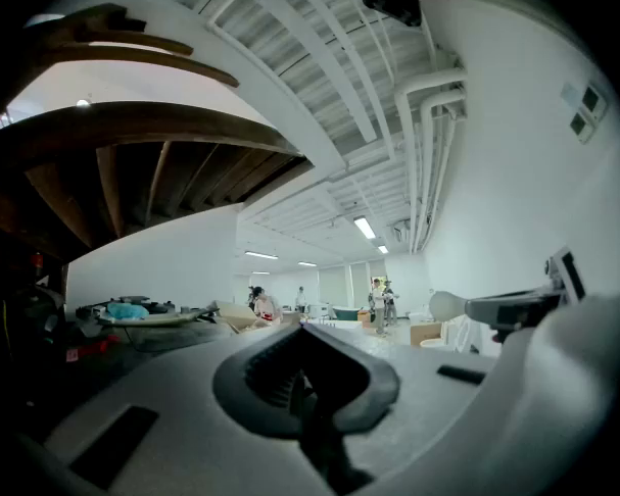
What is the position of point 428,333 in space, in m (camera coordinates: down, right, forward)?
(1.504, 2.105, 2.162)

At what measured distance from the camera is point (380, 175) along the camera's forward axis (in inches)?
73.04

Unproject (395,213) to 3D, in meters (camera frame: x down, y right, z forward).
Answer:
(-0.704, 1.782, 2.944)

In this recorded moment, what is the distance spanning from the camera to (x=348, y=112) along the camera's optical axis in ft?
3.47

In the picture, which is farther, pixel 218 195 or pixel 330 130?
pixel 218 195

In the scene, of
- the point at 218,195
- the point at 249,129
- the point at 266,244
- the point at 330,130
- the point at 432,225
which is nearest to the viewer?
the point at 249,129

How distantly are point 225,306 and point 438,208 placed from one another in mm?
3528

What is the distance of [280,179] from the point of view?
1.68m

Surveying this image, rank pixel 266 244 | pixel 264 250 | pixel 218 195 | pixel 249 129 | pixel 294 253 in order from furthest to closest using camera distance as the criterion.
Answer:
pixel 294 253, pixel 264 250, pixel 266 244, pixel 218 195, pixel 249 129

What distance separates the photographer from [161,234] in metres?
1.14

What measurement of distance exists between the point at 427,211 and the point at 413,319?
8.770 ft

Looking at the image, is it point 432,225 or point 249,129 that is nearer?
point 249,129

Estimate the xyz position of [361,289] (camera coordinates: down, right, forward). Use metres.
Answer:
(1.633, 2.020, 5.842)

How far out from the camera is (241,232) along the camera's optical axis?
331.8 cm

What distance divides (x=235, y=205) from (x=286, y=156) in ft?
3.85

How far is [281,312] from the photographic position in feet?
8.66

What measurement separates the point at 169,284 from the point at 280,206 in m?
1.93

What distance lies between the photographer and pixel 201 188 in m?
1.13

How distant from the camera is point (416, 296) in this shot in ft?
14.71

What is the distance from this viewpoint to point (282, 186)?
5.408 feet

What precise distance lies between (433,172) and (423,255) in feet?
13.23

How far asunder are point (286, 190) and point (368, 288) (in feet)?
17.19

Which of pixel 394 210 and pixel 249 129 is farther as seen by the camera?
pixel 394 210
